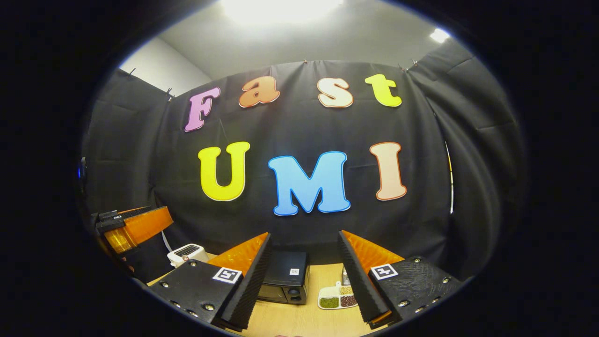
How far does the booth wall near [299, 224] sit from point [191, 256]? 22.0 inches
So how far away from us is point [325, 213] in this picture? 24.7 inches
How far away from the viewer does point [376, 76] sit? 24.7 inches
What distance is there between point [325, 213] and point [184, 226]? 32.0 inches
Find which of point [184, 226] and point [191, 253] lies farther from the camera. point [184, 226]
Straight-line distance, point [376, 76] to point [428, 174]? 27.2 inches
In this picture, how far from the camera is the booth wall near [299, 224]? 25.0 inches
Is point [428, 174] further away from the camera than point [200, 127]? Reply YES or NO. NO
